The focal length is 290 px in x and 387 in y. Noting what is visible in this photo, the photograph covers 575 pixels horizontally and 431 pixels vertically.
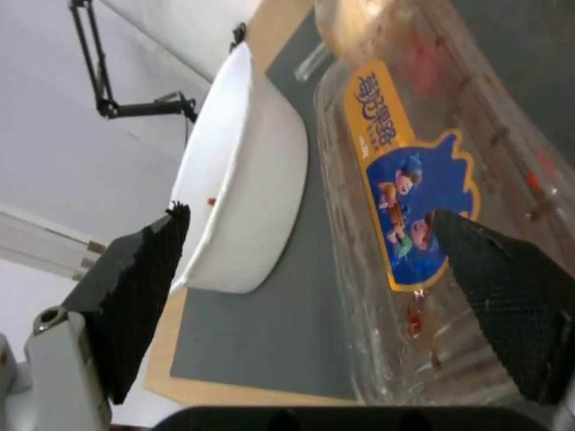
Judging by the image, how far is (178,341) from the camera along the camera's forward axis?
492 millimetres

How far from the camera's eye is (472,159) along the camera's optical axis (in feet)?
0.544

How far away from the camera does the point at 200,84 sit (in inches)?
37.89

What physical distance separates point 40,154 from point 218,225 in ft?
3.195

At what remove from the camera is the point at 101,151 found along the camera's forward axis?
3.373 feet

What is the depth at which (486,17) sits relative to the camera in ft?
0.625

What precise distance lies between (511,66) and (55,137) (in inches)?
46.40

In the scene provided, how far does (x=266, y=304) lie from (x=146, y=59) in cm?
83.7

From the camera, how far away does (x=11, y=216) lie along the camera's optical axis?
0.795 metres

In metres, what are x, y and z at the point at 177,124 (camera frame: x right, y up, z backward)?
(-0.404, 0.251, -1.072)

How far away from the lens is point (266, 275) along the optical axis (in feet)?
1.032

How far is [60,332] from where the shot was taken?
64mm

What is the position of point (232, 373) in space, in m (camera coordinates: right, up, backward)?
(-0.061, -0.132, -0.326)

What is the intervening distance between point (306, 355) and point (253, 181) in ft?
0.396

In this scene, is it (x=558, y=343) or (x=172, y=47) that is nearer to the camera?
(x=558, y=343)

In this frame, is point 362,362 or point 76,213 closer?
point 362,362

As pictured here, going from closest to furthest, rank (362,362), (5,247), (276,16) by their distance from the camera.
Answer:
(362,362), (276,16), (5,247)

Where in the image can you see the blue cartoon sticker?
[415,221]
